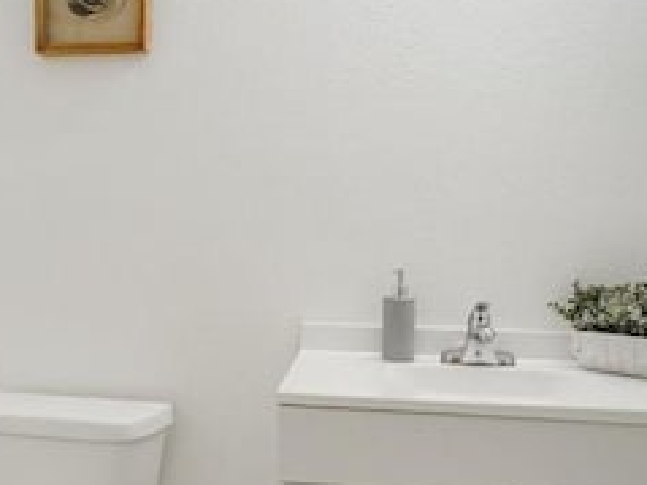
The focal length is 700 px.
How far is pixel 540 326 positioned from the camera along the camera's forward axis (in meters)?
1.62

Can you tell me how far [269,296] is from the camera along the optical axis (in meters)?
1.63

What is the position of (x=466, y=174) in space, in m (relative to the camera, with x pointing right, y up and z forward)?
(0.30, 0.14, 1.64)

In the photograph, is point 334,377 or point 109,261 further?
point 109,261

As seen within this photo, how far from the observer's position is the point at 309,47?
1.66 meters

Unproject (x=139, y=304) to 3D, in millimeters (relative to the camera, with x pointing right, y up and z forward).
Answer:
(-454, -154, 1646)

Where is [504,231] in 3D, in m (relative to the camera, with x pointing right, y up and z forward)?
(0.38, 0.02, 1.64)

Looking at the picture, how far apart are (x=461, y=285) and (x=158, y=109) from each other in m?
0.81

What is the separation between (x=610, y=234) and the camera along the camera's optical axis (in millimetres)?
1626

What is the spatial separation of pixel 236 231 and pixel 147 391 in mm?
440

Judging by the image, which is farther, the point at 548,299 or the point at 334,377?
the point at 548,299

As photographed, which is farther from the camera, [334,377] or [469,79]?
[469,79]

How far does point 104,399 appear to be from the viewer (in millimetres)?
1596

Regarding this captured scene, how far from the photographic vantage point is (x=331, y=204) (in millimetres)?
1648

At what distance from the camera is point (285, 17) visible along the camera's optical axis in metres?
1.67

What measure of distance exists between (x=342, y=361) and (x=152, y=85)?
0.79 m

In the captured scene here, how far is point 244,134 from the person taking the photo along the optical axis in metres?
1.66

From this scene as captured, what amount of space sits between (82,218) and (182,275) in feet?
0.95

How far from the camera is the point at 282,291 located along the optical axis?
5.37 feet

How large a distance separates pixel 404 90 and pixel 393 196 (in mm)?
235

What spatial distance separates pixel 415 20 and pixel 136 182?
0.73m
